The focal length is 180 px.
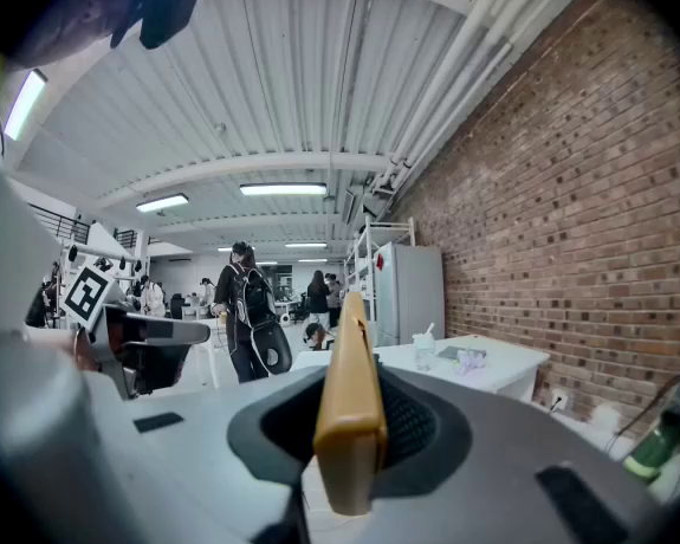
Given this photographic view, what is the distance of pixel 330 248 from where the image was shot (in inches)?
181.83

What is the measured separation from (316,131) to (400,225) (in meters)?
1.508

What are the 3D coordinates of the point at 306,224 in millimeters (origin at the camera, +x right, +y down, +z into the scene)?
(-783, -1123, 4133)

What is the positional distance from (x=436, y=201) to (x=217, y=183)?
10.545 feet

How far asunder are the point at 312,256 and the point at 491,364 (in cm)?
428.5

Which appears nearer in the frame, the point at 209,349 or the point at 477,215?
the point at 477,215

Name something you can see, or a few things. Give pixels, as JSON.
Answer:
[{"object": "calculator", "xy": [351, 402]}]

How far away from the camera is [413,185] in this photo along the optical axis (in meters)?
2.172

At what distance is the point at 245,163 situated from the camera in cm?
197.2

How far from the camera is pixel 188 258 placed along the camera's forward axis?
413.8 cm

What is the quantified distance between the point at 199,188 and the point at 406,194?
11.047 ft

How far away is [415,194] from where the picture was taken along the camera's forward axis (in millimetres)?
2121

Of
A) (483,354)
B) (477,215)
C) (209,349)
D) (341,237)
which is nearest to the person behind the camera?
(483,354)

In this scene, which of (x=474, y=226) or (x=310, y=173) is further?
(x=310, y=173)

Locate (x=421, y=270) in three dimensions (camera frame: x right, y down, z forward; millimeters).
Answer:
(738, -18, 1524)

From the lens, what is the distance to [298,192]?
2361mm

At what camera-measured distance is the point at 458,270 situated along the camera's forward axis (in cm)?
142.0

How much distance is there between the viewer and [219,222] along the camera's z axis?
3666 millimetres
